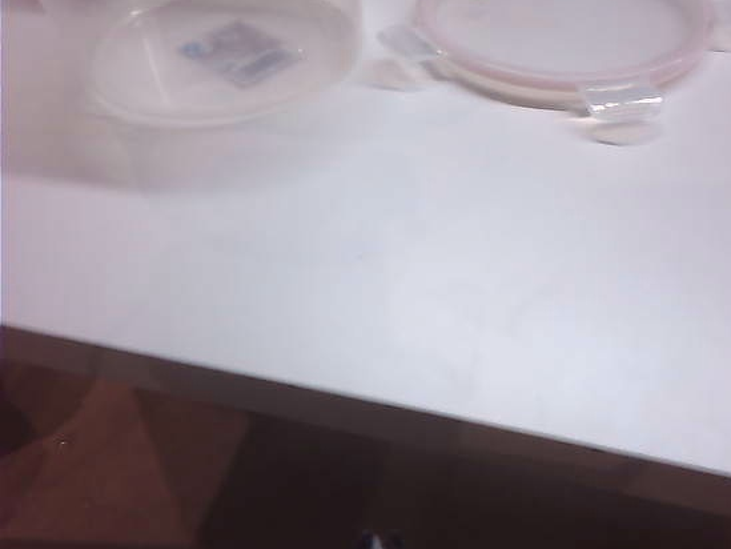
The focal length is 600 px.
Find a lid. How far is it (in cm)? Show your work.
Position in the image: (539, 37)
Edges: (426, 37), (707, 37)
Size in pixels = 707 - 426 = 281 px
Physical size ≈ 14.2 cm
Distance from the camera = focal length × physical size / size in pixels = 600 × 14.2 / 281 = 30.3 cm
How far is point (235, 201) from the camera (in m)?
0.243
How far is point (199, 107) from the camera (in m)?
0.285
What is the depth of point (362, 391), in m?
0.186
